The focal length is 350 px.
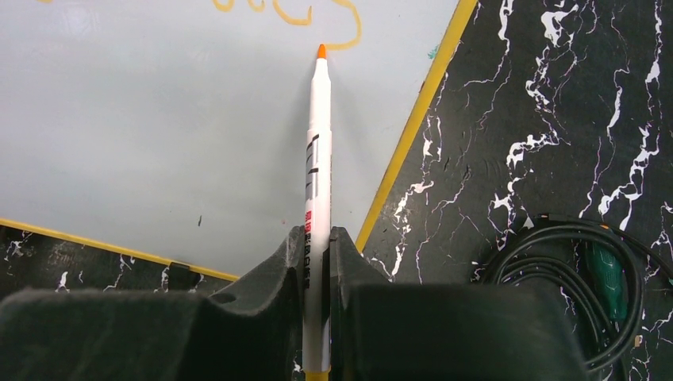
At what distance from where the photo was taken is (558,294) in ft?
1.06

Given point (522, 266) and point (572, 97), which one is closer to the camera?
point (522, 266)

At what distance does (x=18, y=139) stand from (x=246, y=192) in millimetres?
127

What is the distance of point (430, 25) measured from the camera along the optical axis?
12.8cm

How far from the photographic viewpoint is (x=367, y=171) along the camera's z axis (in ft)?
0.57

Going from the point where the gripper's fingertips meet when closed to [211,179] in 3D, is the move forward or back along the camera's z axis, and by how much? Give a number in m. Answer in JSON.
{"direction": "forward", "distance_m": 0.043}

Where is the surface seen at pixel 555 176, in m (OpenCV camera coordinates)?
(0.217, -0.017, 0.339)

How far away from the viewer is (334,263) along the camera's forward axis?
9.9 centimetres

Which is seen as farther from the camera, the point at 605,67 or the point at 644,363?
the point at 605,67

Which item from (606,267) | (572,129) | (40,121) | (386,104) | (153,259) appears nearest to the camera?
(386,104)

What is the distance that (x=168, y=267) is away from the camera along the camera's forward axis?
11.04 inches

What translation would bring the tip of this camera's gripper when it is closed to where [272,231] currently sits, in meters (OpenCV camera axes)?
(-0.033, 0.006, 0.068)

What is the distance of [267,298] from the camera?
0.07 m

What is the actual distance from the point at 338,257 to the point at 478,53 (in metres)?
0.32

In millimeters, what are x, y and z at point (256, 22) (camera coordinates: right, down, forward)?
(-31, -67, 133)

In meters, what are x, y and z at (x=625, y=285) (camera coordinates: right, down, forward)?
(0.264, 0.083, 0.311)

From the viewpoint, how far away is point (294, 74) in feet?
0.48

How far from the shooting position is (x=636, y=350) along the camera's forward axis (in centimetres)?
32.9

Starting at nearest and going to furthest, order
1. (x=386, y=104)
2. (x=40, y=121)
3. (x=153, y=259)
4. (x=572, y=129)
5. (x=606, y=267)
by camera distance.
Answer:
(x=386, y=104) → (x=40, y=121) → (x=153, y=259) → (x=606, y=267) → (x=572, y=129)

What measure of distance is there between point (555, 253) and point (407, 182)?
16.0 centimetres

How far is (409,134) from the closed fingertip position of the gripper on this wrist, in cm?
6.2

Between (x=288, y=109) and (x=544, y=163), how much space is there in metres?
0.29

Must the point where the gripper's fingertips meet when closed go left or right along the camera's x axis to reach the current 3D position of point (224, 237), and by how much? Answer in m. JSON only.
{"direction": "left", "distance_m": 0.067}

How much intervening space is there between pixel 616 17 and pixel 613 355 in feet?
1.14

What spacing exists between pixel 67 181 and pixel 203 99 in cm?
11.9

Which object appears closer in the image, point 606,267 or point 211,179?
point 211,179

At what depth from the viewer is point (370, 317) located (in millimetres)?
32
